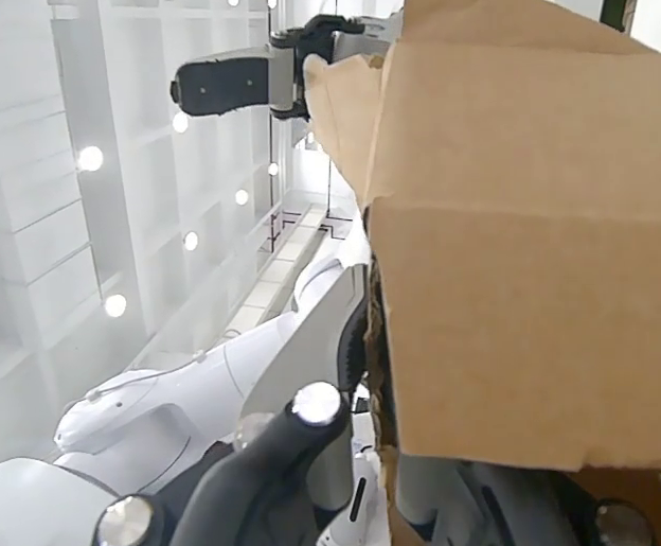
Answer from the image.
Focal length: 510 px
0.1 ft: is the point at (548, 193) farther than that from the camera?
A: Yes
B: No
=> A
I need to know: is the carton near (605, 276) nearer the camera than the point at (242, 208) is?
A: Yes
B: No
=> A
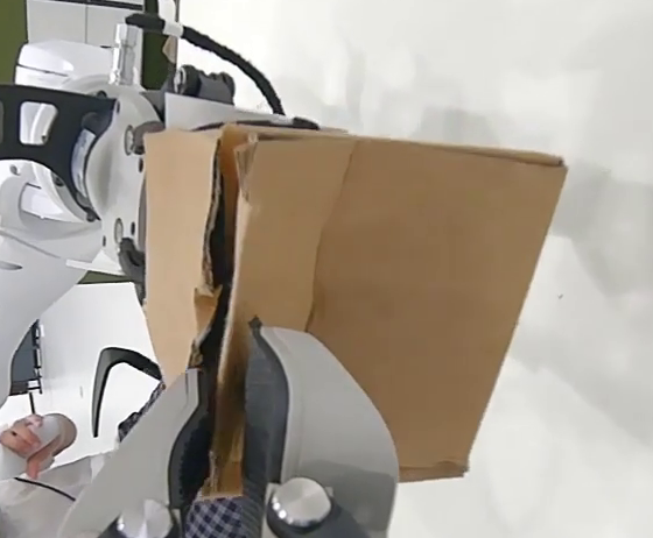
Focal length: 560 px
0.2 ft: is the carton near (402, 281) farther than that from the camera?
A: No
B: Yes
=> B
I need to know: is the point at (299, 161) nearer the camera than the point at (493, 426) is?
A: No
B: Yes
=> B
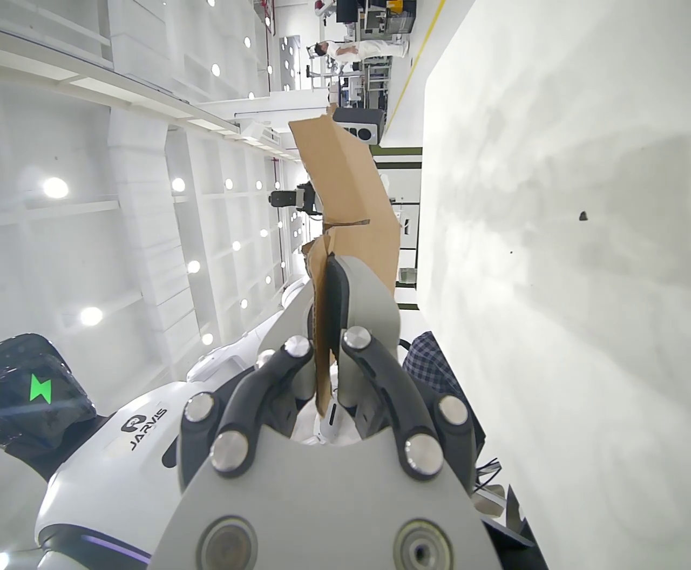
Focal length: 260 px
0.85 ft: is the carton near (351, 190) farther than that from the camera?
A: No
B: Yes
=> A
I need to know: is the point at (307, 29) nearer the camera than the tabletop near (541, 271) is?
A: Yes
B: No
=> B
